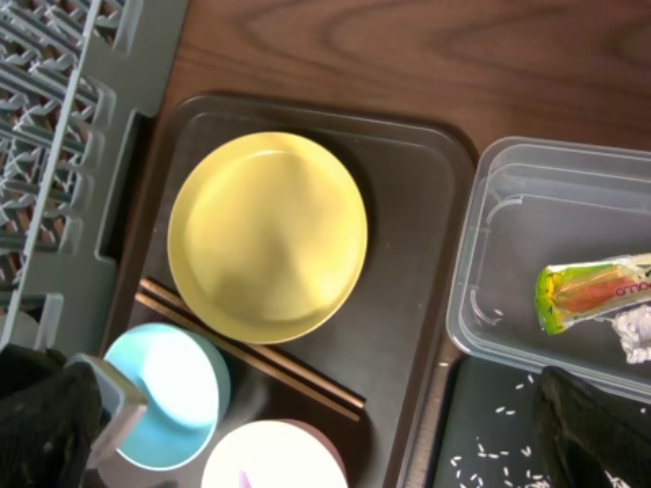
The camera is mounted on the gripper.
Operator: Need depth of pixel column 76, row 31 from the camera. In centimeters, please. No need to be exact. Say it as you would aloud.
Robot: Forty-five centimetres.
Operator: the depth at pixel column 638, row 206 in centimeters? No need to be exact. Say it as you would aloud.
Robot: Thirty-three centimetres.
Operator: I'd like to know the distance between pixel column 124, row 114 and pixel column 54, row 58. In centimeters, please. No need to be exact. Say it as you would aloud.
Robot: Fifteen centimetres.
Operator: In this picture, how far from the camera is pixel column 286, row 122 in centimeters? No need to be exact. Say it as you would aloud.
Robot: Forty-one centimetres.
